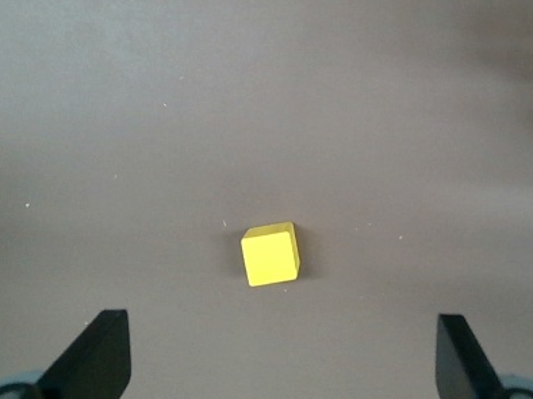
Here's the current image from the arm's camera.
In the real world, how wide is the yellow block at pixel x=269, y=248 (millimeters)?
about 54 mm
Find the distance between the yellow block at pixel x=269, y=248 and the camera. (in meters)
about 0.516 m
